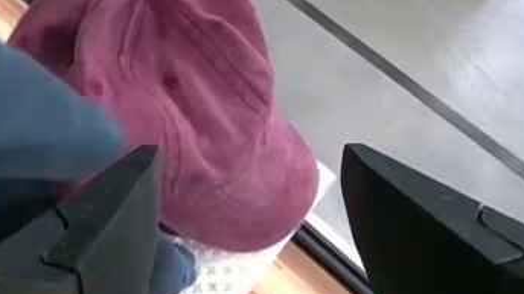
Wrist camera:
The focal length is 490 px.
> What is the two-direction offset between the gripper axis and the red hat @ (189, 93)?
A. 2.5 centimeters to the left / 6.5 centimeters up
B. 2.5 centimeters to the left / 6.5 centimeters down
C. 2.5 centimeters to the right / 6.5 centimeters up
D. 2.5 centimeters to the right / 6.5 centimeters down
B.
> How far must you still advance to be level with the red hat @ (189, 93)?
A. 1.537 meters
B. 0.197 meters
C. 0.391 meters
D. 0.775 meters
B.
